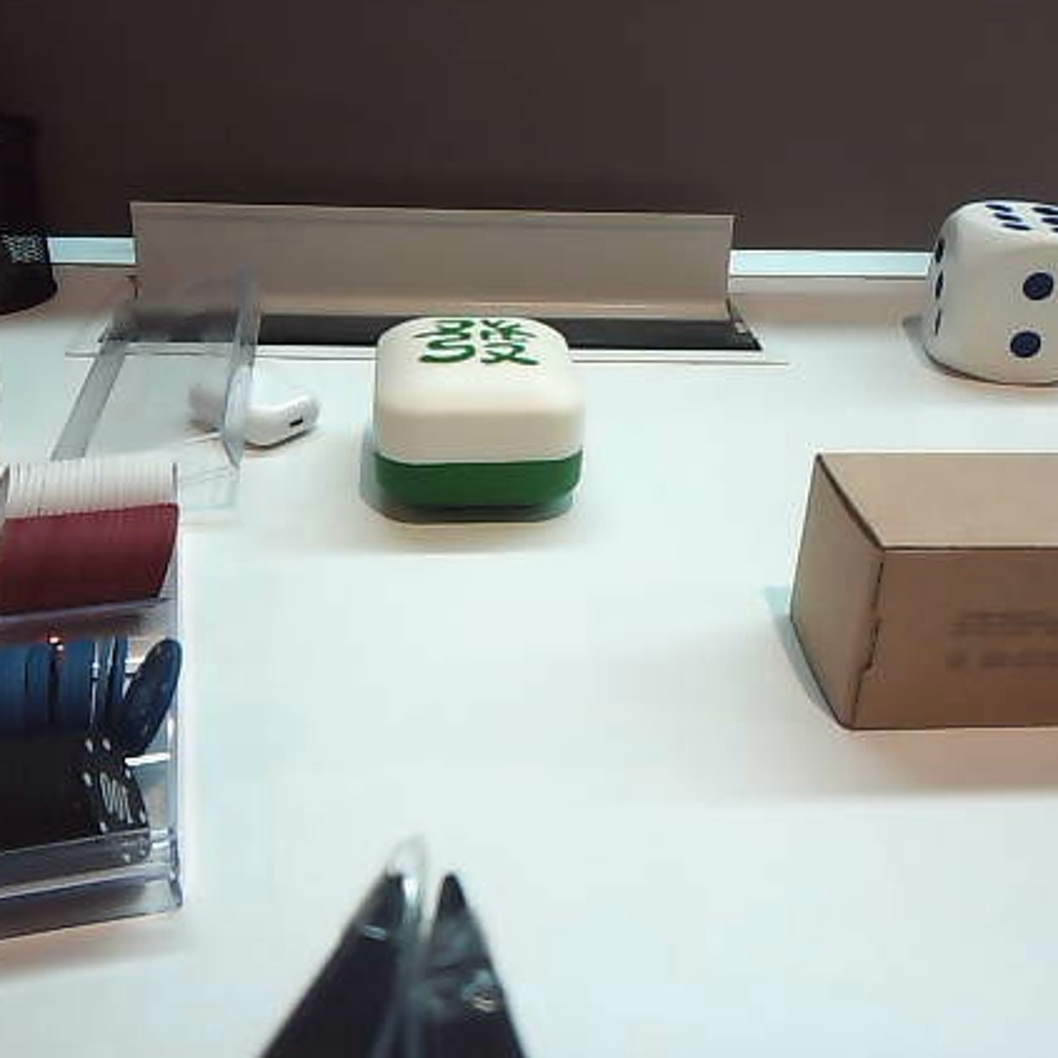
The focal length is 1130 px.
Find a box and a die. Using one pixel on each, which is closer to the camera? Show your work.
Box: at (974, 589), depth ≈ 34.4 cm
Die: at (1019, 306), depth ≈ 60.1 cm
Compare the depths: 34.4 < 60.1
Closer: box
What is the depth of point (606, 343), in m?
0.65
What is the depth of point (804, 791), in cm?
33.8
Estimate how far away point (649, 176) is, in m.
0.73
